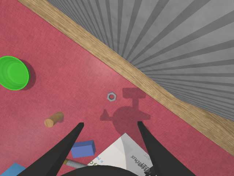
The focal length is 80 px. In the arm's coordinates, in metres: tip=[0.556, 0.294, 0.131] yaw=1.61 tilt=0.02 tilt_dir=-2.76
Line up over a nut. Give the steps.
Nut: at (110, 98)
Going straight down, the gripper lands at: (113, 99)
Error right in the image ≈ -0.010 m
Error up in the image ≈ 0.001 m
Image right, in the arm's axes = (cos(yaw), sin(yaw)) = (cos(1.61), sin(1.61)) = (-0.039, 0.999)
Image up, in the arm's axes = (-sin(yaw), cos(yaw)) = (-0.999, -0.039)
Move = error right * image right + error up * image up = -0.010 * (-0.039, 0.999) + 0.001 * (-0.999, -0.039) = (-0.001, -0.010) m
New position = tip + move = (0.556, 0.294) + (-0.001, -0.010) = (0.555, 0.284) m
Length of the move = sqrt((-0.001)^2 + (-0.010)^2) = 0.010 m
Already lined up (within 0.02 m)? 0.010 < 0.02, so yes
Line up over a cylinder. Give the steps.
Cylinder: at (53, 119)
Going straight down, the gripper lands at: (113, 99)
Error right in the image ≈ -0.168 m
Error up in the image ≈ -0.046 m
Image right, in the arm's axes = (cos(yaw), sin(yaw)) = (cos(1.61), sin(1.61)) = (-0.039, 0.999)
Image up, in the arm's axes = (-sin(yaw), cos(yaw)) = (-0.999, -0.039)
Move = error right * image right + error up * image up = -0.168 * (-0.039, 0.999) + (-0.046) * (-0.999, -0.039) = (0.053, -0.166) m
New position = tip + move = (0.556, 0.294) + (0.053, -0.166) = (0.609, 0.128) m
Length of the move = sqrt(0.053^2 + (-0.166)^2) = 0.174 m
Already lined up (within 0.02 m)? 0.174 >= 0.02, so no
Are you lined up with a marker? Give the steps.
Marker: at (74, 164)
Going straight down, the gripper lands at: (113, 99)
Error right in the image ≈ -0.145 m
Error up in the image ≈ -0.232 m
Image right, in the arm's axes = (cos(yaw), sin(yaw)) = (cos(1.61), sin(1.61)) = (-0.039, 0.999)
Image up, in the arm's axes = (-sin(yaw), cos(yaw)) = (-0.999, -0.039)
Move = error right * image right + error up * image up = -0.145 * (-0.039, 0.999) + (-0.232) * (-0.999, -0.039) = (0.237, -0.136) m
New position = tip + move = (0.556, 0.294) + (0.237, -0.136) = (0.793, 0.158) m
Length of the move = sqrt(0.237^2 + (-0.136)^2) = 0.273 m
Lined up (within 0.02 m)? 0.273 >= 0.02, so no
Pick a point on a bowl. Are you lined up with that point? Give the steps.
Bowl: at (13, 73)
Going straight down, the gripper lands at: (113, 99)
Error right in the image ≈ -0.295 m
Error up in the image ≈ 0.084 m
Image right, in the arm's axes = (cos(yaw), sin(yaw)) = (cos(1.61), sin(1.61)) = (-0.039, 0.999)
Image up, in the arm's axes = (-sin(yaw), cos(yaw)) = (-0.999, -0.039)
Move = error right * image right + error up * image up = -0.295 * (-0.039, 0.999) + 0.084 * (-0.999, -0.039) = (-0.072, -0.298) m
New position = tip + move = (0.556, 0.294) + (-0.072, -0.298) = (0.484, -0.004) m
Length of the move = sqrt((-0.072)^2 + (-0.298)^2) = 0.307 m
Lined up (within 0.02 m)? 0.307 >= 0.02, so no
